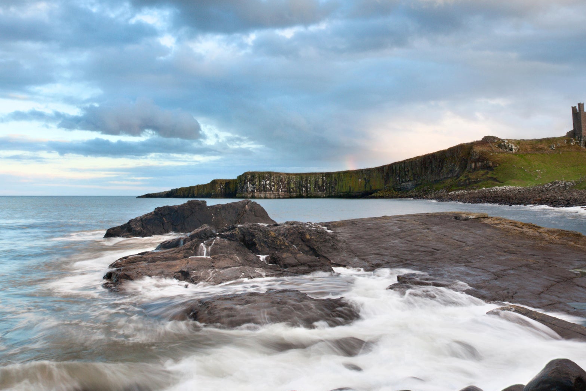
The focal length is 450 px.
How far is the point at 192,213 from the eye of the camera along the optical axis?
2821 cm

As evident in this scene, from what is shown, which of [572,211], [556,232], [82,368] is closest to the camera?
[82,368]

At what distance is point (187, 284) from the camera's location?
12761mm

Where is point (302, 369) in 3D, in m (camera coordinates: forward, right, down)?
(7.14, 0.14, 2.67)

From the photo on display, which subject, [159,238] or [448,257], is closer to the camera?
[448,257]

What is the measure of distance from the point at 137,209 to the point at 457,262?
7303cm

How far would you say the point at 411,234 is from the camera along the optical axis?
17.7 meters

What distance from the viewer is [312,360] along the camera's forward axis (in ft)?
24.4

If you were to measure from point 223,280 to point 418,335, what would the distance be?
6.32 metres

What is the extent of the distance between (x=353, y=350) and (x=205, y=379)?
2501 millimetres

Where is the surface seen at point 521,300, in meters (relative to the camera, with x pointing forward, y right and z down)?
(10.00, 4.96, 2.26)

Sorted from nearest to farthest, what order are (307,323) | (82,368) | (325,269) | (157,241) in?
(82,368) → (307,323) → (325,269) → (157,241)

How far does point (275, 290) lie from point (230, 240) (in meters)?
4.64

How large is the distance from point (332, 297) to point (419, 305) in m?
1.96

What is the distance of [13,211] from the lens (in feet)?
242

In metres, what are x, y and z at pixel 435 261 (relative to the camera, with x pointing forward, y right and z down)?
(14.03, 4.37, 2.02)

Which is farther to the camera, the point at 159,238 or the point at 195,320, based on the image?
the point at 159,238

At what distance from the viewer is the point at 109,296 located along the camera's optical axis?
1235 cm

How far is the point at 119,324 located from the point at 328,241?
8.33 metres

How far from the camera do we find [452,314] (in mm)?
9353

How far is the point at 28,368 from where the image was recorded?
715cm

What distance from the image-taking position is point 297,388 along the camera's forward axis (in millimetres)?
6453

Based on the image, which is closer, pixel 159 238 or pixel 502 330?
pixel 502 330
